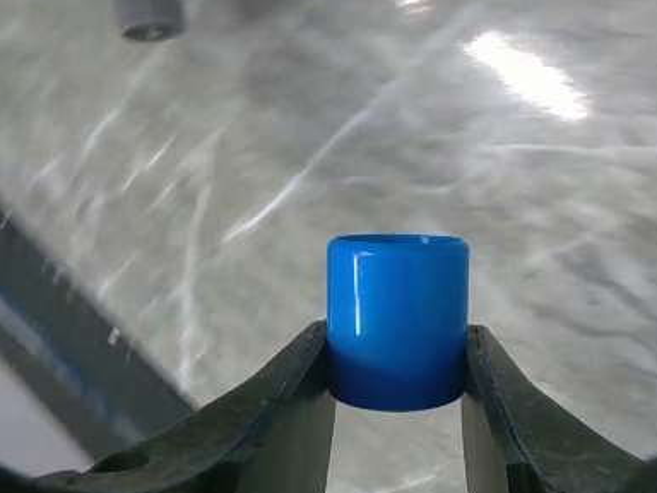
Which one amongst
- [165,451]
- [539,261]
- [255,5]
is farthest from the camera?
[255,5]

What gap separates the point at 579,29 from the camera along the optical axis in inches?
6.94

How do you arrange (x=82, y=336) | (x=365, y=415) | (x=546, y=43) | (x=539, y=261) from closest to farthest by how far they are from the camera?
(x=546, y=43) < (x=539, y=261) < (x=365, y=415) < (x=82, y=336)

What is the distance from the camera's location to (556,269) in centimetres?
20.2

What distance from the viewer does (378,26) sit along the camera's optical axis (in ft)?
0.714

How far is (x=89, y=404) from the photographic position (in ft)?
1.402

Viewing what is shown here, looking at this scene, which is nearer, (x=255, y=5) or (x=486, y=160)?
(x=486, y=160)

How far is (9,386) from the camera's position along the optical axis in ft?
1.626

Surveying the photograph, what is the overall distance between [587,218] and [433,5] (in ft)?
0.260

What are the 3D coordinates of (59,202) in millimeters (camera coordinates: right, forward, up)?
(-142, 381, 23)

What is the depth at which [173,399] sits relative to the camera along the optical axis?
368 mm

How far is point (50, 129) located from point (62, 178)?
0.085ft

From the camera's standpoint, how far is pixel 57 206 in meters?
0.382

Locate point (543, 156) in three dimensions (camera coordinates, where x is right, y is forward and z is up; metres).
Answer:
(0.064, 0.194, 0.027)

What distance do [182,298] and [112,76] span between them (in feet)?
0.348

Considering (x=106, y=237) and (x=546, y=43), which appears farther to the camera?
(x=106, y=237)

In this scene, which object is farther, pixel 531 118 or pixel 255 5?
pixel 255 5

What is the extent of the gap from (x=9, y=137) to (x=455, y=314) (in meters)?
0.341

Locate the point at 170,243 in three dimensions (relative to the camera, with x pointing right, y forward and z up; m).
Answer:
(-0.073, 0.328, 0.001)

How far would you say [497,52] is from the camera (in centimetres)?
19.3

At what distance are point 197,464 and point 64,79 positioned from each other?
30.4cm

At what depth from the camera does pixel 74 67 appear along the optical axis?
1.088 feet

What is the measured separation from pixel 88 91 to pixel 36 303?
160mm
